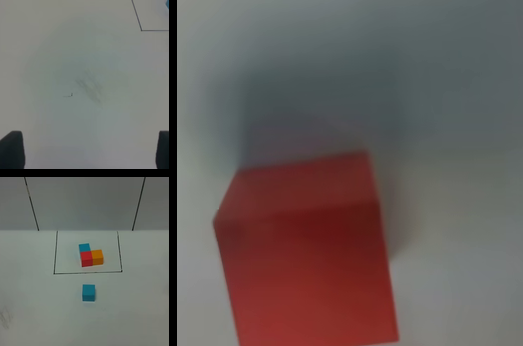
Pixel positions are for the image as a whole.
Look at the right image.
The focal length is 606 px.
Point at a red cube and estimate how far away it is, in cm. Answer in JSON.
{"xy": [305, 256], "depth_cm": 15.0}
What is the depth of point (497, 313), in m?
0.21
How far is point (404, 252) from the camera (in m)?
0.20
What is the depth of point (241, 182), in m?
0.18
